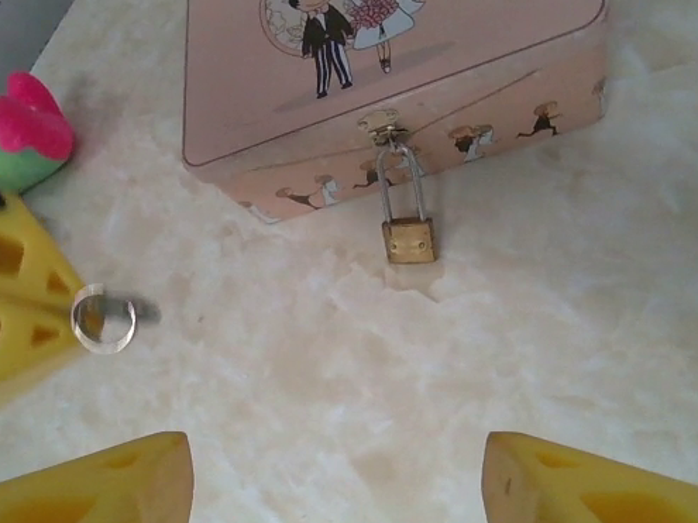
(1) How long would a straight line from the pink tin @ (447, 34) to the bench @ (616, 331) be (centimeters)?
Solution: 17.7 centimeters
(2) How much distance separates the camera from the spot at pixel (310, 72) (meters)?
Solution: 0.315 meters
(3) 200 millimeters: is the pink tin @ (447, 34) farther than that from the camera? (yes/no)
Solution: yes
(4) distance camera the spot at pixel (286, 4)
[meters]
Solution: 0.342 meters
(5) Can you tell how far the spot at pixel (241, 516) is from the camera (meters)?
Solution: 0.329 meters
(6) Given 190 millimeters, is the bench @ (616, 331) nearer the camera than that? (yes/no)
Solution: no
